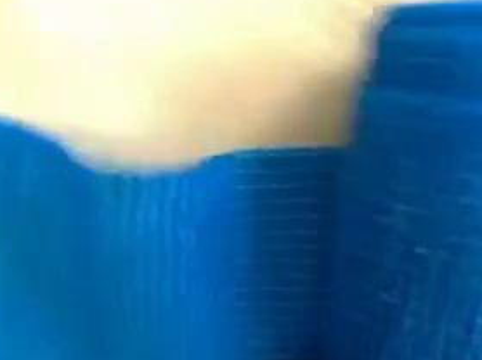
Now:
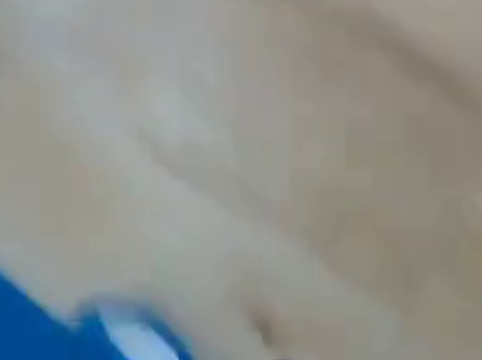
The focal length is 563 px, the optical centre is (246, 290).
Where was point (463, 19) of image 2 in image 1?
out of view
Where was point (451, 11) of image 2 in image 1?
out of view
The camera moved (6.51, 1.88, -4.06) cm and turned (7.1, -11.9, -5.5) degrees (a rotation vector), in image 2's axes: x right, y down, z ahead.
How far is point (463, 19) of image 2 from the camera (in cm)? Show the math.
Match in image 1: out of view, so can't triangulate
Estimated depth ≈ 10.8 cm
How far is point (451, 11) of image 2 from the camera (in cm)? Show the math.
Match in image 1: out of view, so can't triangulate
Estimated depth ≈ 10.8 cm
